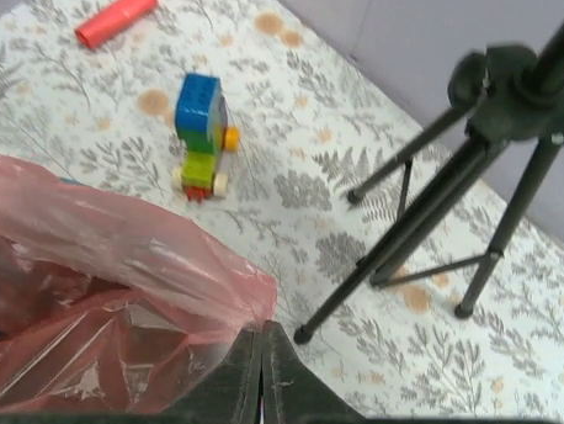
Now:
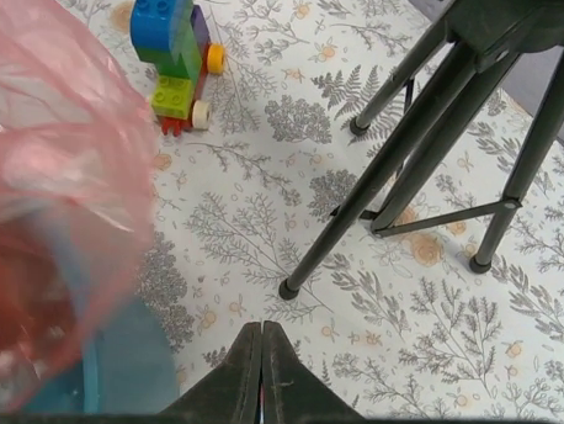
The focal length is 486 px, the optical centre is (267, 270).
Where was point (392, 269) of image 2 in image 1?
[389, 317]
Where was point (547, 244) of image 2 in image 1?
[516, 294]
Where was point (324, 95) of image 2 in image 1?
[323, 171]
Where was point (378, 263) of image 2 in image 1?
[378, 312]
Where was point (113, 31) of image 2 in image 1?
[140, 114]
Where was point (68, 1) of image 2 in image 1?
[99, 88]
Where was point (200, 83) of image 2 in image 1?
[219, 158]
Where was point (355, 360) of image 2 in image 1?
[363, 397]
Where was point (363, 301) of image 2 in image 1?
[367, 345]
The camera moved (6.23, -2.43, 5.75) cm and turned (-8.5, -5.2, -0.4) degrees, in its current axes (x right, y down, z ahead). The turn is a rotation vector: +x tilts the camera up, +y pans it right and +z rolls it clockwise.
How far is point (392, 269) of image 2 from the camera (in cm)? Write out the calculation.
In image 1: (389, 317)
Lens distortion: small
Without the rotation = (389, 317) rotated by (8.5, 5.2, 0.4) degrees = (437, 246)
Shift in x = 437 − 392 = 45 px
Pixels from centre = 437 − 267 = 170 px
Depth = (focal length × move right − pixels from centre × move ahead) ÷ shift = (486 × 6.23 − 170 × 5.75) ÷ 45 = (3027.78 − 977.5) ÷ 45 = 2050.28 ÷ 45 = 45.6 cm
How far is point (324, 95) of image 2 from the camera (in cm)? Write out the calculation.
In image 1: (323, 171)
Lens distortion: small
Without the rotation = (323, 171) rotated by (8.5, 5.2, 0.4) degrees = (373, 91)
Shift in x = 373 − 324 = 49 px
Pixels from centre = 373 − 267 = 106 px
Depth = (focal length × move right − pixels from centre × move ahead) ÷ shift = (486 × 6.23 − 106 × 5.75) ÷ 49 = (3027.78 − 609.5) ÷ 49 = 2418.28 ÷ 49 = 49.4 cm
